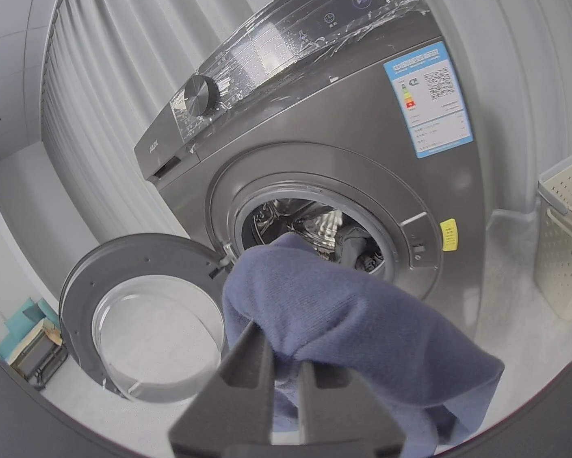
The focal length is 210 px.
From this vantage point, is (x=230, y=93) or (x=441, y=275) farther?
(x=441, y=275)

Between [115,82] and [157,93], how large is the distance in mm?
453

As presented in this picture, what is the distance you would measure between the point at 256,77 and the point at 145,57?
42.29 inches

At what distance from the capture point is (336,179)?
0.276 m

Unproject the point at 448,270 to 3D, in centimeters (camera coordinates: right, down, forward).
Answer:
(25.0, 7.2, 28.1)

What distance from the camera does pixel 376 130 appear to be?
0.206 m

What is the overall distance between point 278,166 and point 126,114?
4.369 feet

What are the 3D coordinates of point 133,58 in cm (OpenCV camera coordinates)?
(-82.8, -87.6, 73.1)

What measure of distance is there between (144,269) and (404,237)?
0.469 meters

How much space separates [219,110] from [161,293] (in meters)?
0.365

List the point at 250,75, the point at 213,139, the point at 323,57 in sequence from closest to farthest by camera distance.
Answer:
1. the point at 323,57
2. the point at 250,75
3. the point at 213,139

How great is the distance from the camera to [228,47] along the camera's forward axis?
7.92 inches

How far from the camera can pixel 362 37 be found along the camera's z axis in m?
0.145

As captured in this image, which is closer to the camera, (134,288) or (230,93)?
(230,93)

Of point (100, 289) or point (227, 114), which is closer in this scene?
point (227, 114)

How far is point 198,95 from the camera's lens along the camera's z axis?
24.0cm

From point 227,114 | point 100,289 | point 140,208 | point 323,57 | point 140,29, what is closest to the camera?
point 323,57

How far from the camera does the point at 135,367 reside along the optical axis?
37.9 centimetres

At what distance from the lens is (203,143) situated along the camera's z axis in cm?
30.5

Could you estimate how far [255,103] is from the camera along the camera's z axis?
0.233 m

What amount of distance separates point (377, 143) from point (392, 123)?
0.092ft

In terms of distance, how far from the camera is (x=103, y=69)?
2.727 feet

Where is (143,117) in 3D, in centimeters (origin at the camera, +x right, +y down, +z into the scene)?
(-82.4, -60.9, 94.9)
